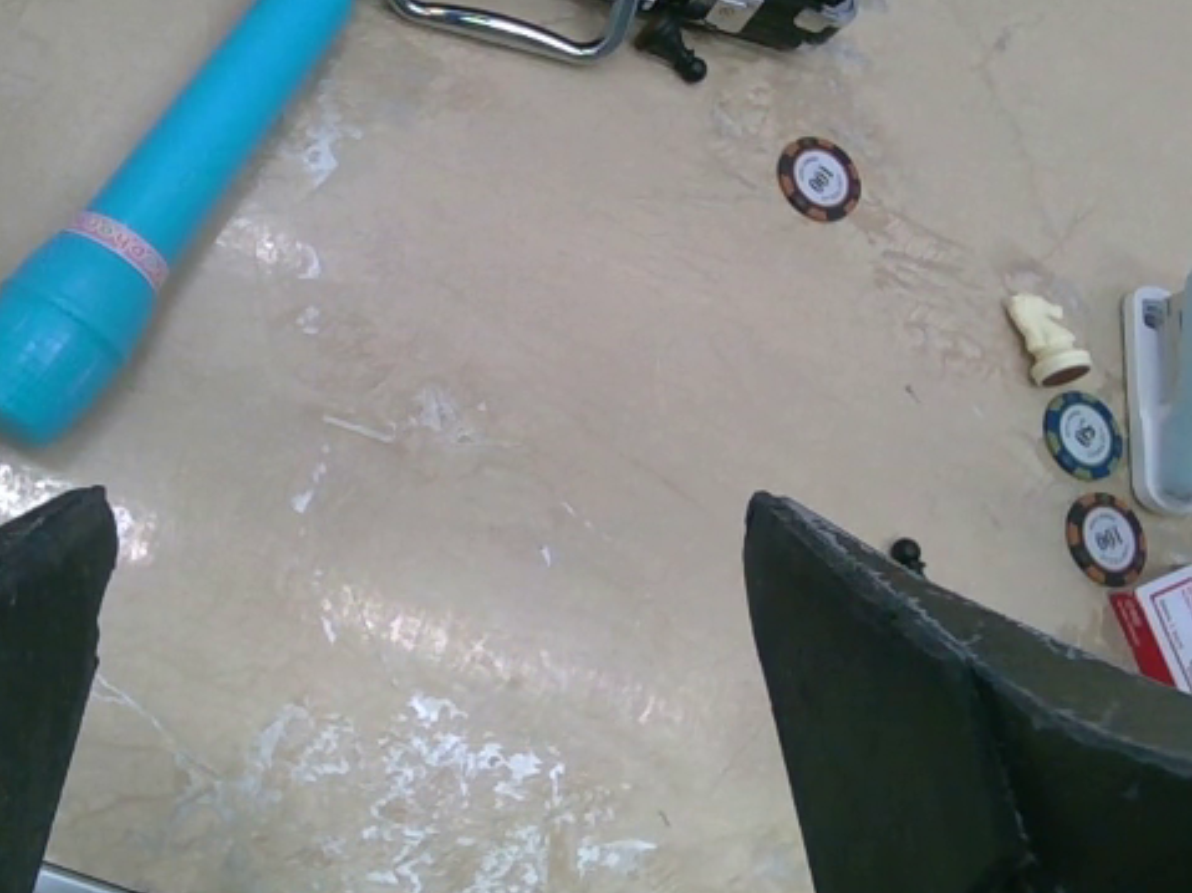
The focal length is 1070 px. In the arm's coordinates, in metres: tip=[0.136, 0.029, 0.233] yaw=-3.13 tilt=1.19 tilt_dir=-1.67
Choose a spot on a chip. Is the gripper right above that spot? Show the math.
Chip: pixel (1103, 533)
Spot straight below the gripper: (283, 624)
Gap right in the image: about 0.343 m
Gap up in the image: about 0.042 m
Image right, in the arm's axes = (cos(yaw), sin(yaw)) = (cos(-3.13), sin(-3.13)) = (-1.000, -0.012)
Image up, in the arm's axes = (-sin(yaw), cos(yaw)) = (0.012, -1.000)
Move = gap right * image right + gap up * image up = 0.343 * (-1.000, -0.012) + 0.042 * (0.012, -1.000) = (-0.342, -0.046) m
New position = tip + move = (0.136, 0.029) + (-0.342, -0.046) = (-0.206, -0.017) m
Length of the move = sqrt((-0.342)^2 + (-0.046)^2) = 0.345 m
Lined up (within 0.02 m)? 0.345 >= 0.02, so no
